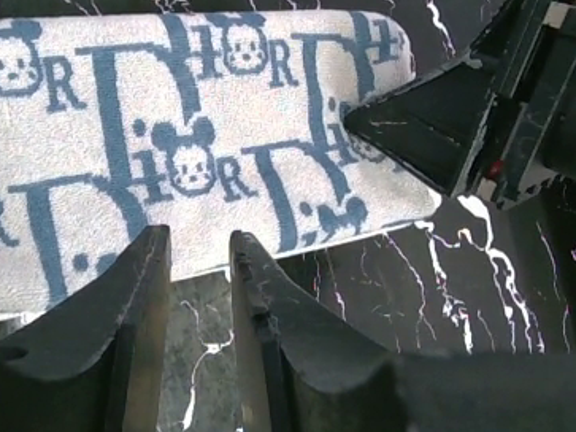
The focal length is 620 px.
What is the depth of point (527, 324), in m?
0.400
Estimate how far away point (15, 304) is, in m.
0.241
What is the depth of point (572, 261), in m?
0.429
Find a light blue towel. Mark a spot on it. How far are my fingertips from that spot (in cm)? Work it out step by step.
Where the fingertips would meet: pixel (199, 248), depth ~ 14.9 cm
Light blue towel: pixel (83, 131), depth ~ 26.5 cm
Forward = object depth - fingertip depth = 26.5 - 14.9 = 11.6 cm
Right of the fingertips ~ -5.1 cm
Down from the fingertips ~ -3.5 cm
Total distance = sqrt(forward**2 + right**2 + down**2) = sqrt(11.6**2 + (-5.1)**2 + (-3.5)**2) = 13.1 cm
